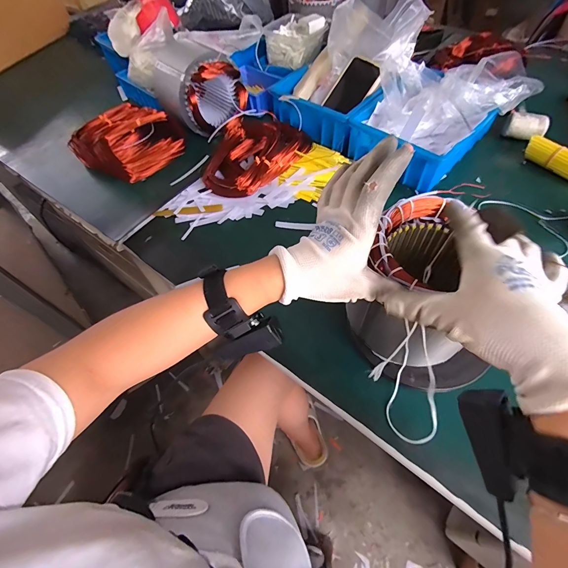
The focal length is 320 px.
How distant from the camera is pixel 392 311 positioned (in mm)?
265

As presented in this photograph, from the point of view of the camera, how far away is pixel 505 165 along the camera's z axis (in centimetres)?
68.2

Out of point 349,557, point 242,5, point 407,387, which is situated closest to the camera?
point 407,387

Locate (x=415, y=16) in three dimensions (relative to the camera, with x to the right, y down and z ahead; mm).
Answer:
(239, -486, 581)

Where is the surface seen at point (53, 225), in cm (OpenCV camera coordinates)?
(-98.4, -24.9, 136.4)

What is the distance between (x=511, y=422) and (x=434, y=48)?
1106 mm

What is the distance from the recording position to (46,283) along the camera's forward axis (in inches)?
61.81

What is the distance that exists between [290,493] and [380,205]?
1037mm

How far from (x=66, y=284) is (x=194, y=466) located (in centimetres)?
146.9

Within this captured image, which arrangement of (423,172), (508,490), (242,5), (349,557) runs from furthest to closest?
(349,557) > (242,5) > (423,172) > (508,490)

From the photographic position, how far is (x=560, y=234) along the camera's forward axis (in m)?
0.538

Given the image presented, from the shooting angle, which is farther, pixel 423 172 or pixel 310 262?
pixel 423 172

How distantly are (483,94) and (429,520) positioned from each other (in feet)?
3.621

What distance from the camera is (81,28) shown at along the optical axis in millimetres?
1175

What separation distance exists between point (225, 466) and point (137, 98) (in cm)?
91.1

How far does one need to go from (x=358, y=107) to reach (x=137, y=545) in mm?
717

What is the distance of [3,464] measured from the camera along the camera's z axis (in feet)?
0.719

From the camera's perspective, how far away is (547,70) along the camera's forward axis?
82.1cm

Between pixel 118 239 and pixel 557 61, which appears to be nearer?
pixel 118 239

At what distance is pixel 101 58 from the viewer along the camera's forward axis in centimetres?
104.3

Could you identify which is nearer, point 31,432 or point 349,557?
point 31,432

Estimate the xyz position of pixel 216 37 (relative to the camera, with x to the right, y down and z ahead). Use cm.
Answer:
(-15.7, -57.4, 74.3)

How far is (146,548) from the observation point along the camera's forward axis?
0.813 ft
